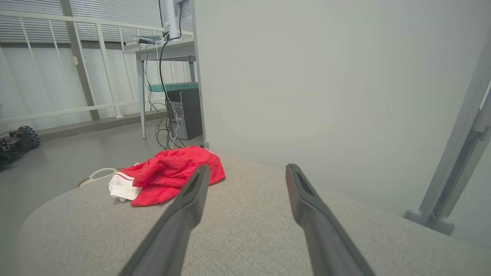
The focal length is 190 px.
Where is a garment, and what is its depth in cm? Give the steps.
Position in the image: (168, 174)
Edges: (135, 186), (217, 156)
Size in pixels = √((217 − 135)² + (186 − 156)²) = 87 px
Real size ≈ 17.0 cm
Distance from the camera = focal length × real size ÷ size in pixels = 190 × 17.0 ÷ 87 = 37.1 cm
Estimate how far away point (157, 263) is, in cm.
6.0
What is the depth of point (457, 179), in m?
0.444
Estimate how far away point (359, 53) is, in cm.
50.5
